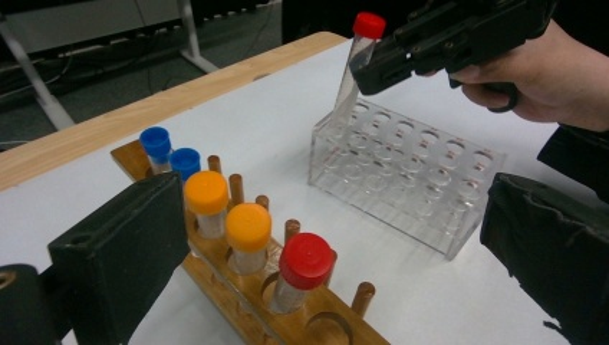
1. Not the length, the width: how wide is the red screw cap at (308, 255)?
0.7 inches.
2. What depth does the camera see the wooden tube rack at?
6.0 inches.
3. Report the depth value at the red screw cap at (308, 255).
4.7 inches.
